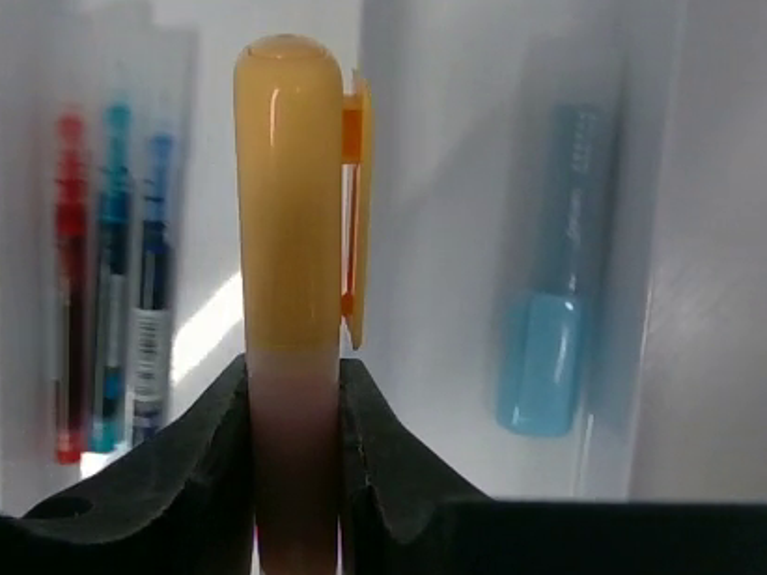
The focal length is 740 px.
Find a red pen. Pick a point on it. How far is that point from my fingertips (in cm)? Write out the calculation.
Where the fingertips would meet: pixel (299, 376), depth: about 14.9 cm
Red pen: pixel (73, 155), depth: about 22.7 cm
Ahead = object depth - fingertip depth = 22.7 - 14.9 = 7.8 cm
Right of the fingertips: about -7.3 cm
Down from the fingertips: about -5.8 cm
Total distance = sqrt(ahead^2 + right^2 + down^2) = sqrt(7.8^2 + (-7.3)^2 + (-5.8)^2) = 12.2 cm
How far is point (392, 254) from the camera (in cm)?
23.0
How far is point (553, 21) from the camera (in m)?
0.218
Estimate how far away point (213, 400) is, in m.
0.112
